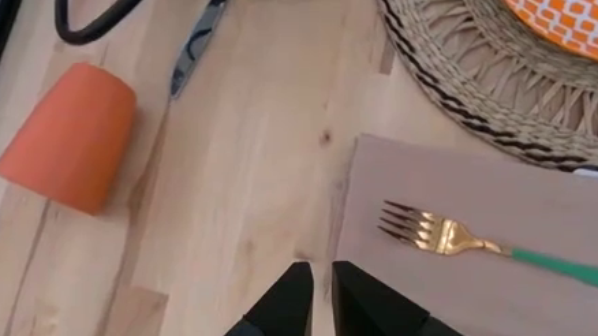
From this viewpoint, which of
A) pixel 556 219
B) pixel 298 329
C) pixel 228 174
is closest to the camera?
pixel 298 329

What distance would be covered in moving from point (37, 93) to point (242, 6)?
20.3cm

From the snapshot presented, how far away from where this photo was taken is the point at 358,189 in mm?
321

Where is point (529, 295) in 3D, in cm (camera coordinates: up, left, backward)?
(-8.5, -15.3, -29.3)

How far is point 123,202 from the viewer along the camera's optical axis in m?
0.36

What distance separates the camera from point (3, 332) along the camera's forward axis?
0.34 meters

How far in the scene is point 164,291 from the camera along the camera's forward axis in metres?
0.33

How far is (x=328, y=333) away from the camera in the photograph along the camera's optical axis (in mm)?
310

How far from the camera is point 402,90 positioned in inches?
13.95

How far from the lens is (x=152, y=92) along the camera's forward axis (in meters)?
0.38

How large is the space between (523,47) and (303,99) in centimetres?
17.0

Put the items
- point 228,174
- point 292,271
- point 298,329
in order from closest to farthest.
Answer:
point 298,329 → point 292,271 → point 228,174

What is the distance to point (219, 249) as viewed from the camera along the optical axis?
13.30 inches

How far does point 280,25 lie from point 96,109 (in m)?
0.17

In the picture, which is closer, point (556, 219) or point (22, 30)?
point (556, 219)

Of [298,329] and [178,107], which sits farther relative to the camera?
[178,107]

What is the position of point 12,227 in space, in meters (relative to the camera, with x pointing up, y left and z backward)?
(-0.051, 0.247, -0.366)

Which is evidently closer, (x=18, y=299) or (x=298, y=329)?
(x=298, y=329)

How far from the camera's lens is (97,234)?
354mm

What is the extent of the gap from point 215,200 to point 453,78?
0.21 m

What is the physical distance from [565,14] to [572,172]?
0.384 feet

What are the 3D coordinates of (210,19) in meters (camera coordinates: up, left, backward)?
(0.129, 0.078, -0.395)

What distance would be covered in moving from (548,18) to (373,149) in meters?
0.16
